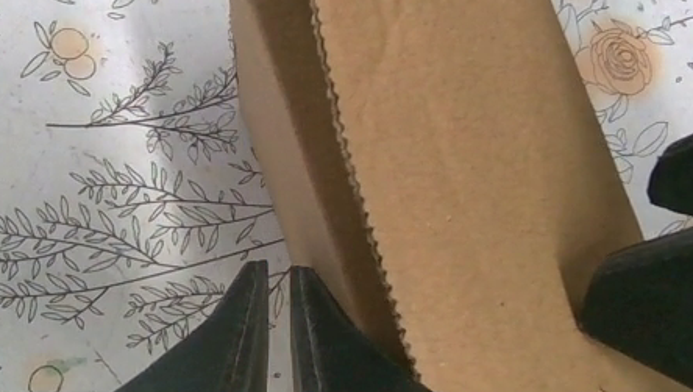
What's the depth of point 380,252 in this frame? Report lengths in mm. 90 mm
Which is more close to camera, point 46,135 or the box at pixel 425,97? the box at pixel 425,97
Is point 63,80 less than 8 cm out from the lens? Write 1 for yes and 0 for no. 0
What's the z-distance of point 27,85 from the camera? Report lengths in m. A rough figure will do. 0.18 m
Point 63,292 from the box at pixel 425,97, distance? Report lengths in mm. 121 mm
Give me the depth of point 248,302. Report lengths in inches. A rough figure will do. 5 in
